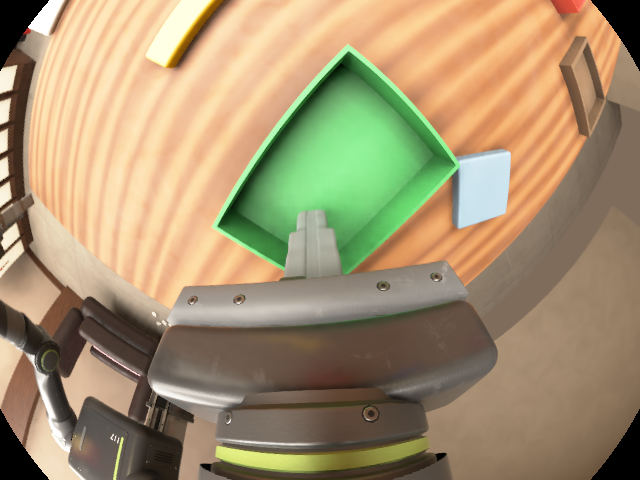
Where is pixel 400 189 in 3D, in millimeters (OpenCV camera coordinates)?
(66, -41, 166)

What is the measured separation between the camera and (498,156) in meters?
0.136

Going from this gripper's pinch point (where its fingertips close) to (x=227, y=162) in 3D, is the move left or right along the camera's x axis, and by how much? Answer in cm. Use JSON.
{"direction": "left", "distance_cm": 6.6}

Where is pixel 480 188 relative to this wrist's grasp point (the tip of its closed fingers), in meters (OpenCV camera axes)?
(0.148, -0.032, -0.010)

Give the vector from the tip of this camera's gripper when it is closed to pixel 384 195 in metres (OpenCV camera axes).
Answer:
(0.057, -0.022, 0.006)

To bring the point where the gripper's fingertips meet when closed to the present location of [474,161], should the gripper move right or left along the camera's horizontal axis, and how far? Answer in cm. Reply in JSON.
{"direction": "right", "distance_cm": 13.3}

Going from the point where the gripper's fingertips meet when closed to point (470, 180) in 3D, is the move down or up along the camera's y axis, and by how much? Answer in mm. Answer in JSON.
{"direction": "up", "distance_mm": 37}

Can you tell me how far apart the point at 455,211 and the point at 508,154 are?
79 millimetres

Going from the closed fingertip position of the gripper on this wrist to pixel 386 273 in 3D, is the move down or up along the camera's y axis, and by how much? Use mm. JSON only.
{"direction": "down", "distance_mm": 26}

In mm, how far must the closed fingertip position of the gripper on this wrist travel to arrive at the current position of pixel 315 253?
54

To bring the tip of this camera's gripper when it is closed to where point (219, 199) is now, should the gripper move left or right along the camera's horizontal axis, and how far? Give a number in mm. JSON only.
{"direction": "left", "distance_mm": 79}

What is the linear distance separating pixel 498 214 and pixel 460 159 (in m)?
0.082

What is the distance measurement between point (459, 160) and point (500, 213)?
0.276ft

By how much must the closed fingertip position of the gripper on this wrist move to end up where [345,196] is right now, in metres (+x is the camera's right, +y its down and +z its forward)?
(0.025, -0.021, 0.005)

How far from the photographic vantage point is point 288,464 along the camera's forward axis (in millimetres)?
24

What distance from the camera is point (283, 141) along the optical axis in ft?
0.469

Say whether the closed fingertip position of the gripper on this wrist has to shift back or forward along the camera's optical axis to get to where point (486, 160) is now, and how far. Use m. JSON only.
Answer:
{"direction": "back", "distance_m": 0.024}

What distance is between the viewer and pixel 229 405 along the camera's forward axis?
4.2 cm

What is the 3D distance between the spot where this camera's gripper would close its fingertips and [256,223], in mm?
51

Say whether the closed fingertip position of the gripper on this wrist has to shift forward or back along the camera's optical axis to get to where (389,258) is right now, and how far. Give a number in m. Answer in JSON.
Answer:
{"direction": "forward", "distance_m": 0.045}
